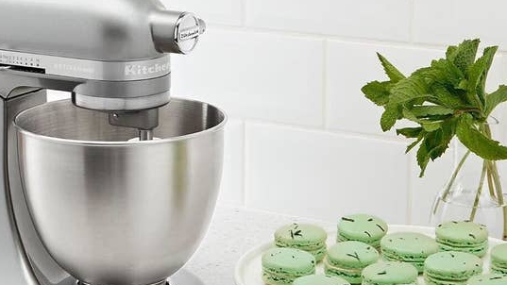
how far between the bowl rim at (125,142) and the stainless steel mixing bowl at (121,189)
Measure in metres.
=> 0.040 m or so.
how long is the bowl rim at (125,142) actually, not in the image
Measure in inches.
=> About 6.8 in, I think.
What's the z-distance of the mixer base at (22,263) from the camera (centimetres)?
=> Roughly 149.0 cm from the viewpoint.
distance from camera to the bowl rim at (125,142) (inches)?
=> Looks like 55.1 in.
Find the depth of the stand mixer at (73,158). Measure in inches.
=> The depth is 55.6 in.
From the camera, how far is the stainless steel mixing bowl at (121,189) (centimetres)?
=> It's about 141.2 cm away.
